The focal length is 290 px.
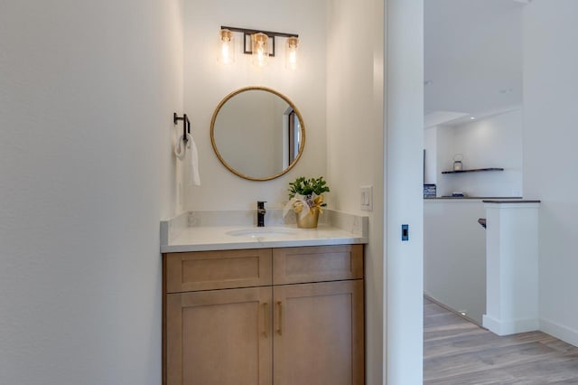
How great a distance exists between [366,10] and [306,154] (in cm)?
97

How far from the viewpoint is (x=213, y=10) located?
2.02m

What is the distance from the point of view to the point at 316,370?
145 cm

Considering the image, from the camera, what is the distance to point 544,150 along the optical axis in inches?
90.6

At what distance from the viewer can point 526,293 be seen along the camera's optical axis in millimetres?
2279

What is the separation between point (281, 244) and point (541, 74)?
2560 mm

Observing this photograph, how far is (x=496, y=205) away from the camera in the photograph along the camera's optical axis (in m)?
2.31

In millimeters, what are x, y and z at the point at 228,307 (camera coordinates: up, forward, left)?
(-549, 1376, 291)

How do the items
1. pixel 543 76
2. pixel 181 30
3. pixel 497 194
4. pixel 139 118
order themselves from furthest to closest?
pixel 497 194
pixel 543 76
pixel 181 30
pixel 139 118

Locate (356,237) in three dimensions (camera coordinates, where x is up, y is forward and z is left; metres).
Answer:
(-0.23, 1.50, -0.35)

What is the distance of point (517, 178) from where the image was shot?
17.1 feet

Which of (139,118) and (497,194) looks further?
(497,194)

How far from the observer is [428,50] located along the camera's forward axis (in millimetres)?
3188

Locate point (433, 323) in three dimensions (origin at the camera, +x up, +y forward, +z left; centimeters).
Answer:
(-107, 236, -118)

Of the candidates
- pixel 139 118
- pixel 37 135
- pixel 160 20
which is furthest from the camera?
pixel 160 20

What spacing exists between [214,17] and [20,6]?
1.90 m

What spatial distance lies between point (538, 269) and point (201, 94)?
2.92m

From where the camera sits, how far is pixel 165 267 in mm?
1317

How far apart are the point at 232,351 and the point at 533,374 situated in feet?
5.87

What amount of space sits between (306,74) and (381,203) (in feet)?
4.24

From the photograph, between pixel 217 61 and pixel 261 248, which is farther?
pixel 217 61

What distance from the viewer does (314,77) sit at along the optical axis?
7.13 feet

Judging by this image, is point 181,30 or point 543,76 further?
point 543,76
